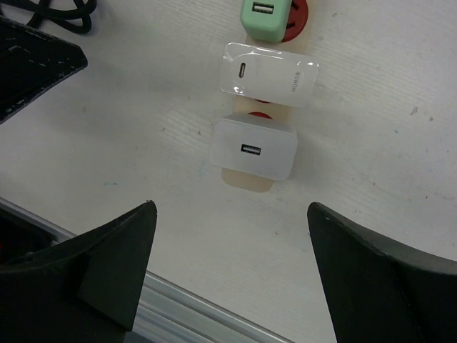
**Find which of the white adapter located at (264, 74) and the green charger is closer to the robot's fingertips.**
the white adapter

